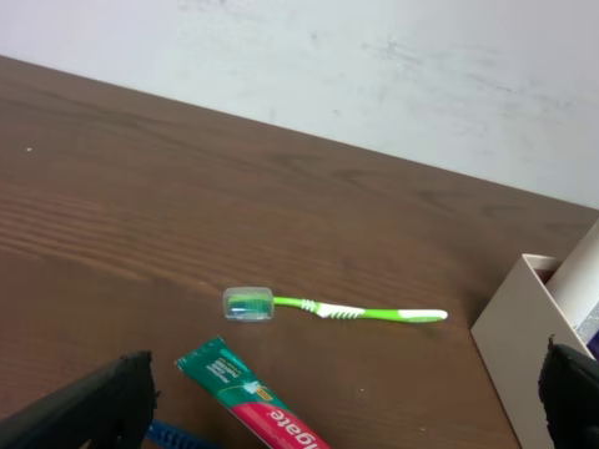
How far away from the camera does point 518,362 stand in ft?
0.910

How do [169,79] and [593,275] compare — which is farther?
[169,79]

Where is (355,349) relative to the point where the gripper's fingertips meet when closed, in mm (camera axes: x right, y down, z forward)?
(34, 62, 214)

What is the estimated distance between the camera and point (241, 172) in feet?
1.586

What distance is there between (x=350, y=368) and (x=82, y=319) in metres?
0.187

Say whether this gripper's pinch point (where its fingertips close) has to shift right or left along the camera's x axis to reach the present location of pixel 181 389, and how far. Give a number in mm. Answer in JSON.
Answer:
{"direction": "left", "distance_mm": 81}

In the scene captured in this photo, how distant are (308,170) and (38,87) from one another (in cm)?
35.7

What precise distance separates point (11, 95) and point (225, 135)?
9.76 inches

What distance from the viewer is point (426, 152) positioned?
0.609 meters

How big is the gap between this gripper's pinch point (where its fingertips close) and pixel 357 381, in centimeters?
21.0

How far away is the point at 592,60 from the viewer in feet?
1.659

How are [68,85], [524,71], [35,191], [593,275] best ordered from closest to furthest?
[593,275], [35,191], [524,71], [68,85]

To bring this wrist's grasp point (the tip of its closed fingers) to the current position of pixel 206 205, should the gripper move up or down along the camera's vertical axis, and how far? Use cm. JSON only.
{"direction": "up", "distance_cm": 5.3}

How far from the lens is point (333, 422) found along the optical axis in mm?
259

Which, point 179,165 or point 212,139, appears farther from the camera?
point 212,139

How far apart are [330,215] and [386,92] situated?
226 millimetres

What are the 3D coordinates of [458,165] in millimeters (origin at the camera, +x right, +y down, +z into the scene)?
(250, -93, 615)

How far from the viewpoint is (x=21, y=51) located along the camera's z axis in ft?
1.936

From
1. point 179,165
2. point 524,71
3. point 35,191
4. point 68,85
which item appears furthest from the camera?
point 68,85

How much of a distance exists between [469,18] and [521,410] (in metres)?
0.462

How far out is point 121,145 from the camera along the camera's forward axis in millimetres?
478

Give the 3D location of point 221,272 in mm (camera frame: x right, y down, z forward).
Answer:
(-64, 40, 348)

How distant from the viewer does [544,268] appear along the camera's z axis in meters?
0.298

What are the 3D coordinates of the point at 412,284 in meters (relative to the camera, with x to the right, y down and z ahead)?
(0.110, 0.059, 0.384)

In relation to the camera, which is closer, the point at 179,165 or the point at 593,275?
the point at 593,275

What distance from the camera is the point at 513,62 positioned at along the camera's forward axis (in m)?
0.520

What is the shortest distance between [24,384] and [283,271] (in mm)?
192
